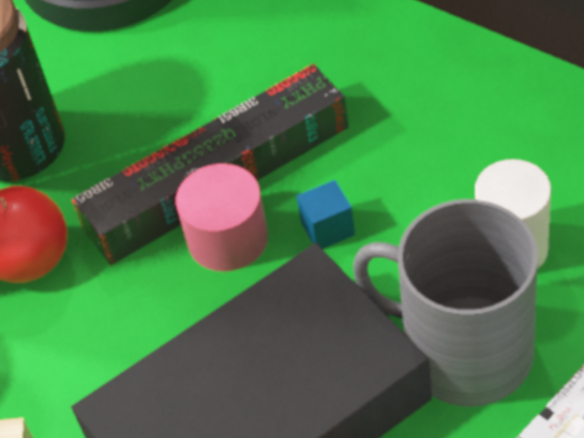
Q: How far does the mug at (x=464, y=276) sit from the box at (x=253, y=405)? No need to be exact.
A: 0.18 metres
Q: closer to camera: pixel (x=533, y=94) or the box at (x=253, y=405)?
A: the box at (x=253, y=405)
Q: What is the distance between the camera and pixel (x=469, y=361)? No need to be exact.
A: 0.97 metres
